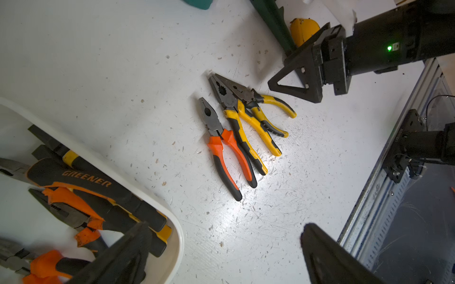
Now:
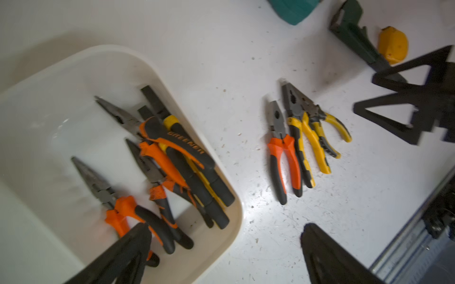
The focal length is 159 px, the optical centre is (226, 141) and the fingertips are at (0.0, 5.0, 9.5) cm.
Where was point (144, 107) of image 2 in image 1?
[39, 148]
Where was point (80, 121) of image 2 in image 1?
out of view
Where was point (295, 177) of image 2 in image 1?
[245, 169]
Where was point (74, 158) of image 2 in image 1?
out of view
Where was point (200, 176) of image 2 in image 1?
[120, 208]
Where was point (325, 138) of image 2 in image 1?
[268, 120]
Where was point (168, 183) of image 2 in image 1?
[94, 222]
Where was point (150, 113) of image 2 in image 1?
[44, 153]
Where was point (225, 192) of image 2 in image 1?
[154, 216]
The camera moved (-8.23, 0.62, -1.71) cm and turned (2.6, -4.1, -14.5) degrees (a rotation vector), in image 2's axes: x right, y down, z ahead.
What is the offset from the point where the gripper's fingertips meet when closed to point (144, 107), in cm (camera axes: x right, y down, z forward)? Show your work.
Match in image 1: (39, 148)
Lens distortion: small
Without the rotation = (39, 148) rotated by (-2.6, 4.1, 14.5) degrees = (67, 112)
Shift in x = 67 − 144 = -77 px
Pixels from centre = 67 − 226 = -159 px
Depth = (focal length × move right − pixels from centre × move ahead) / shift = (159 × (-8.23) − (-159) × (-1.71)) / (-77) = (-1308.57 − 271.89) / (-77) = -1580.46 / (-77) = 20.5 cm
Right of the camera ≈ -10.6 cm
Down from the camera ≈ -4.1 cm
Offset = (right, down, depth) − fingertips = (-10.6, -4.1, 20.5) − (0.0, 5.0, 9.5) = (-10.6, -9.1, 11.0) cm
Is that point where the fingertips would close? no
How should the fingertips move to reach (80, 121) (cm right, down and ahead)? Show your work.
Match in image 1: out of view, so can't triangulate
Depth by eye ≈ 19.7 cm
Right of the camera ≈ -18.2 cm
Down from the camera ≈ -2.3 cm
Offset = (right, down, depth) − fingertips = (-18.2, -2.3, 19.7) − (0.0, 5.0, 9.5) = (-18.2, -7.3, 10.2) cm
Is that point where the fingertips would close? no
